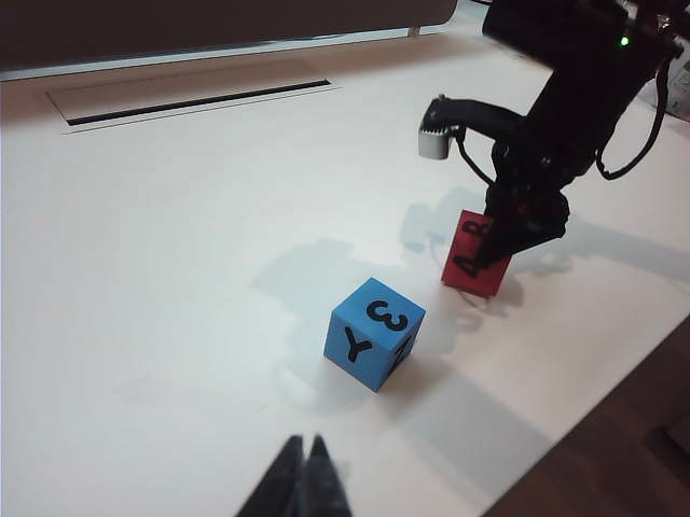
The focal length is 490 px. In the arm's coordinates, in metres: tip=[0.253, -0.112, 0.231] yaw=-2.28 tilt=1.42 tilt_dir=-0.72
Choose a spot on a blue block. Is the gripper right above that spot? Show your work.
Blue block: pixel (374, 325)
Spot straight below the gripper: below the image
Gap right in the image: about 0.035 m
Gap up in the image: about 0.186 m
Image right, in the arm's axes = (cos(yaw), sin(yaw)) = (cos(-2.28), sin(-2.28)) = (-0.651, -0.759)
Image up, in the arm's axes = (-sin(yaw), cos(yaw)) = (0.759, -0.651)
Move = gap right * image right + gap up * image up = 0.035 * (-0.651, -0.759) + 0.186 * (0.759, -0.651) = (0.118, -0.148) m
New position = tip + move = (0.253, -0.112) + (0.118, -0.148) = (0.371, -0.260) m
Distance to move = sqrt(0.118^2 + (-0.148)^2) = 0.189 m
Lined up (within 0.02 m)? 0.189 >= 0.02, so no
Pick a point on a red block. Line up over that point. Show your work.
Red block: pixel (464, 275)
Spot straight below the gripper: below the image
Gap right in the image: about 0.124 m
Gap up in the image: about 0.292 m
Image right, in the arm's axes = (cos(yaw), sin(yaw)) = (cos(-2.28), sin(-2.28)) = (-0.651, -0.759)
Image up, in the arm's axes = (-sin(yaw), cos(yaw)) = (0.759, -0.651)
Move = gap right * image right + gap up * image up = 0.124 * (-0.651, -0.759) + 0.292 * (0.759, -0.651) = (0.141, -0.284) m
New position = tip + move = (0.253, -0.112) + (0.141, -0.284) = (0.394, -0.396) m
Distance to move = sqrt(0.141^2 + (-0.284)^2) = 0.317 m
Lined up to begin with (within 0.02 m)? 0.317 >= 0.02, so no
